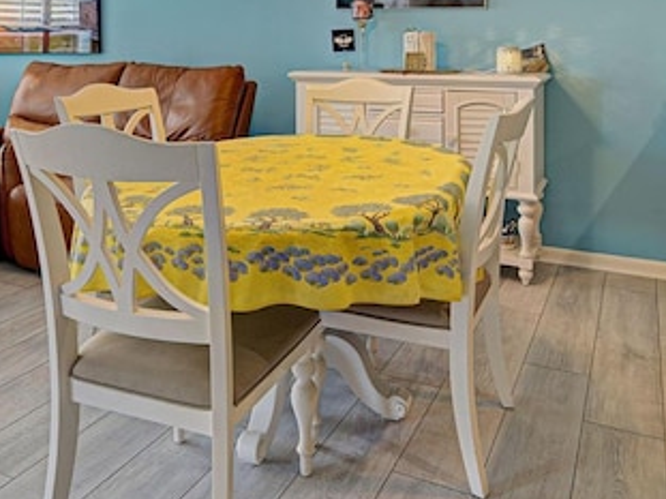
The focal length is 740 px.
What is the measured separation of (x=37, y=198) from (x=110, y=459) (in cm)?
91

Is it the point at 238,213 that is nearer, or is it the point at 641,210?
the point at 238,213

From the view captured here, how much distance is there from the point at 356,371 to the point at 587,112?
2.23 metres

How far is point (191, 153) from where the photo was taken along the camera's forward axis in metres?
1.24

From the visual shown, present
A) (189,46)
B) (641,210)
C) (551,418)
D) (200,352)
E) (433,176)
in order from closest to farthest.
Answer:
(200,352) → (433,176) → (551,418) → (641,210) → (189,46)

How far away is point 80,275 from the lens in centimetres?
152

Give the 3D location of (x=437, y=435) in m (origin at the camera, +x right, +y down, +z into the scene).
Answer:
(0.30, 0.54, 2.23)

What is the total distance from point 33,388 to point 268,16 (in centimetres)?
278

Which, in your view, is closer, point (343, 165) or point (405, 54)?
point (343, 165)

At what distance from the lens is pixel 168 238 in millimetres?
1511

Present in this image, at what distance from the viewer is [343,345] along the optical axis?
2208mm

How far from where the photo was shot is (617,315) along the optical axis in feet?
10.6

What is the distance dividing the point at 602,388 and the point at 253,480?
4.05ft

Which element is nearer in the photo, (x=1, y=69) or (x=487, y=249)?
(x=487, y=249)

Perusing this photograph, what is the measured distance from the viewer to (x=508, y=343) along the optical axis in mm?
2913

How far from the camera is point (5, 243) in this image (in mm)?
3711

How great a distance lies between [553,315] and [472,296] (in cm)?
145

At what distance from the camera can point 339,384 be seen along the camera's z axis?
255cm

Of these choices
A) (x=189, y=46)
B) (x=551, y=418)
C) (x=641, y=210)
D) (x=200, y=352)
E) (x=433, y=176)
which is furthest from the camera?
(x=189, y=46)

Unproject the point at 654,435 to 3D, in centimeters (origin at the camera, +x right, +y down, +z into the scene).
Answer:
(92, 53, 225)

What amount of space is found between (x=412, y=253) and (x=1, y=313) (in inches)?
86.2

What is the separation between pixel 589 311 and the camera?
328 cm

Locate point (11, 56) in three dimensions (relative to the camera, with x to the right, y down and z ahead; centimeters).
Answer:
(-242, -145, 537)
